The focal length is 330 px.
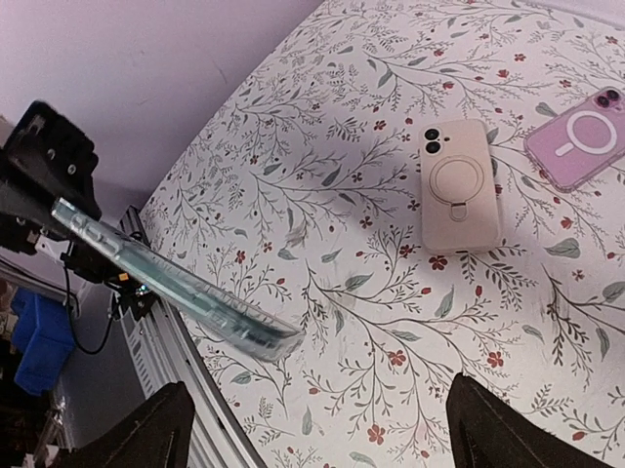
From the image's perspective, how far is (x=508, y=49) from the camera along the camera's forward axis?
1.124 ft

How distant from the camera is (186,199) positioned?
57.2 centimetres

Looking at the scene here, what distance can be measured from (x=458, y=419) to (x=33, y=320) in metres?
0.952

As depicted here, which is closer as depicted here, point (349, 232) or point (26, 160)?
point (26, 160)

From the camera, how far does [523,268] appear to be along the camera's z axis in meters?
0.250

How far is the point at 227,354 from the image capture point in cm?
38.0

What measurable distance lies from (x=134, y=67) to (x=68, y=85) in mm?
142

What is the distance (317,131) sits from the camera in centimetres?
45.8

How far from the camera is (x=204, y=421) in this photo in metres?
0.355

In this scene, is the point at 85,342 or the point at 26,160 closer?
the point at 26,160

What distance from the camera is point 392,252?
32.6 centimetres

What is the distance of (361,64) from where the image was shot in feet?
1.556

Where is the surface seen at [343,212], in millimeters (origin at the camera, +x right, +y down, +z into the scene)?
(33, -23, 377)

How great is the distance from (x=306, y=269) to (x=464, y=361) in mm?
196

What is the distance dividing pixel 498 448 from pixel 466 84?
40.5 centimetres

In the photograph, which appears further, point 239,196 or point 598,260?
point 239,196

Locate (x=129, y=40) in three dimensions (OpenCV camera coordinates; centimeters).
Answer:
(-37.1, -38.5, 52.1)

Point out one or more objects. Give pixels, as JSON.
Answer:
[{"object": "round ring grip", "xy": [459, 180]}, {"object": "white ring", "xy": [581, 136]}]
